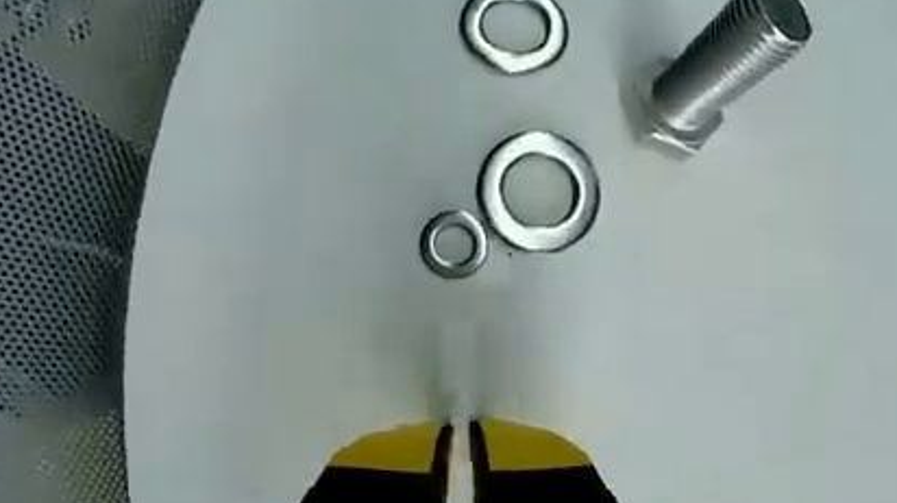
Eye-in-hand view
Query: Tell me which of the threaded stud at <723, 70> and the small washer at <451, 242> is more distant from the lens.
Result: The small washer is the more distant one.
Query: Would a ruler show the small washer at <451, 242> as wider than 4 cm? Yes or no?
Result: no
